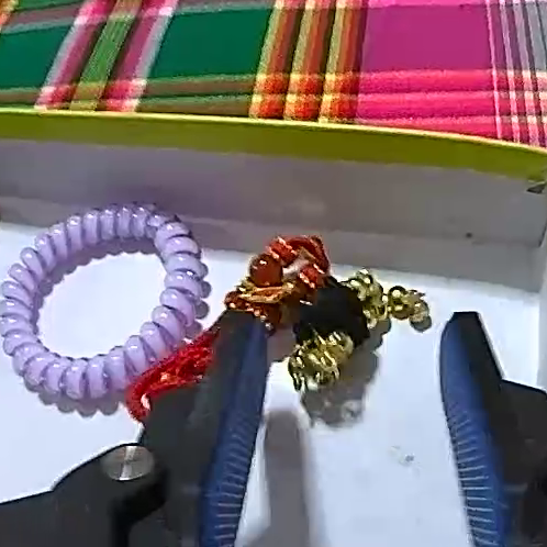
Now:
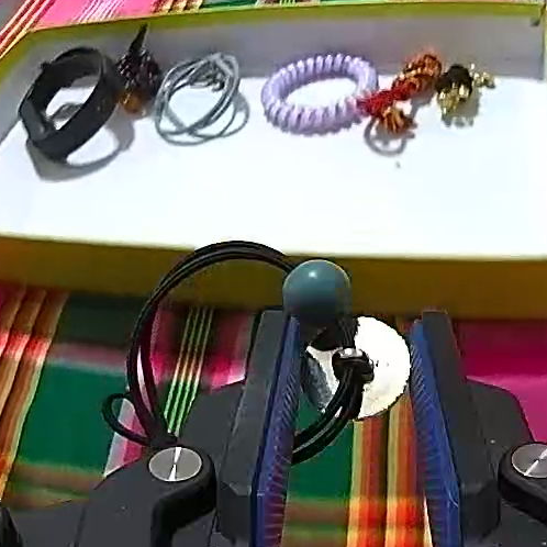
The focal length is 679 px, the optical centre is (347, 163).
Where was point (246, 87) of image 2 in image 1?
out of view
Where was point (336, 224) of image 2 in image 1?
out of view
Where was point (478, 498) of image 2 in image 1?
on the gripper
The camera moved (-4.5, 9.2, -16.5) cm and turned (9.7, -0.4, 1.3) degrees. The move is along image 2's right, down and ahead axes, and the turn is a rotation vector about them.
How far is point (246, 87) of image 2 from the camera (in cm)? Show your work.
Same point in image 1: out of view, so can't triangulate
Depth by eye ≈ 32.5 cm
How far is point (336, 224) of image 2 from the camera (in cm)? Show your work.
Same point in image 1: out of view, so can't triangulate
Depth by eye ≈ 25.2 cm
